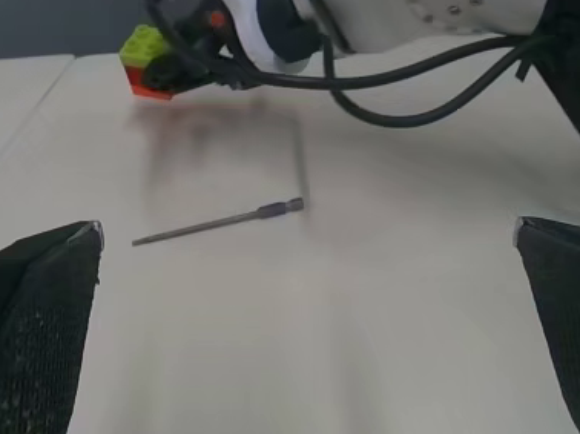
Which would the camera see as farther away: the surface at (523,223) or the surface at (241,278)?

the surface at (241,278)

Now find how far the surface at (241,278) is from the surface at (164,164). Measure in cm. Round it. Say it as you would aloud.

thirteen centimetres

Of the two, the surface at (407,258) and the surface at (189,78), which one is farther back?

the surface at (189,78)

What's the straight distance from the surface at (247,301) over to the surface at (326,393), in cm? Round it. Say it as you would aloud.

seven centimetres

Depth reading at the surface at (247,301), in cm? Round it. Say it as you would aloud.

thirty centimetres

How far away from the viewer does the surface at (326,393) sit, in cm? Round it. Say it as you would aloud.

twenty-six centimetres

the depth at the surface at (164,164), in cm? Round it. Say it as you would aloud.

forty-one centimetres

